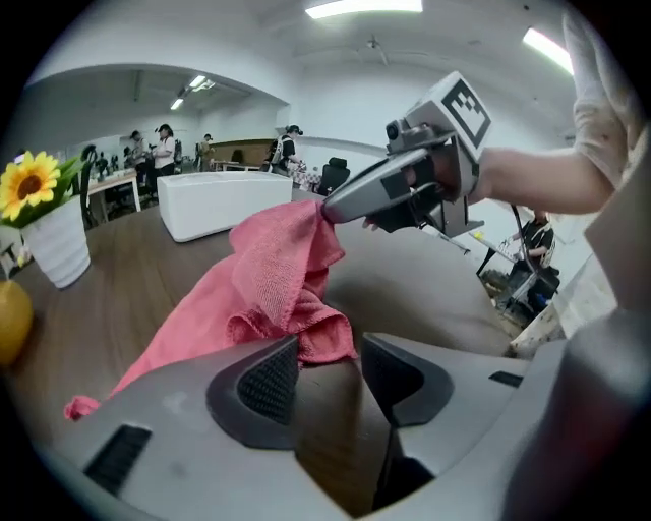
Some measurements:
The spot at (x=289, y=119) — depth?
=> Somewhere near 93.6 inches.
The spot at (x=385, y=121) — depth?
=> Somewhere near 72.8 inches.
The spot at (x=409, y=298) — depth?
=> Somewhere near 7.3 inches.
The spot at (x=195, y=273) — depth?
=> Somewhere near 5.6 inches.
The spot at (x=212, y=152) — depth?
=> Somewhere near 128.2 inches.
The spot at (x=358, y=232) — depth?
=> Somewhere near 14.0 inches.
